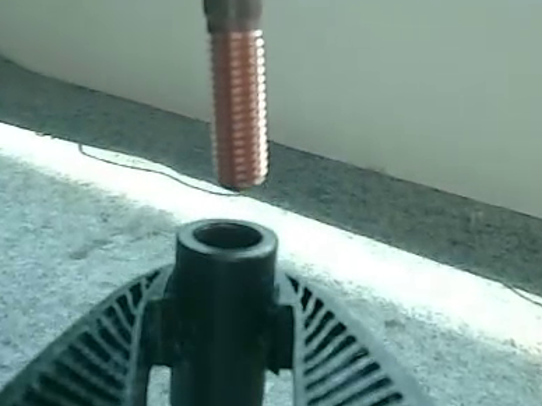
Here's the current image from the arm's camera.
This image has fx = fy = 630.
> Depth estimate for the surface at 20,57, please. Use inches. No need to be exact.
around 27in
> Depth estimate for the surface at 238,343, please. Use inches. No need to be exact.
around 5in
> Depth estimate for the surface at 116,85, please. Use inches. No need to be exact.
around 25in
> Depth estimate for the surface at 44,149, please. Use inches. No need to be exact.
around 20in
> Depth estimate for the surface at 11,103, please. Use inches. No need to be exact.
around 24in
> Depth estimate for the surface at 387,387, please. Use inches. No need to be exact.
around 4in
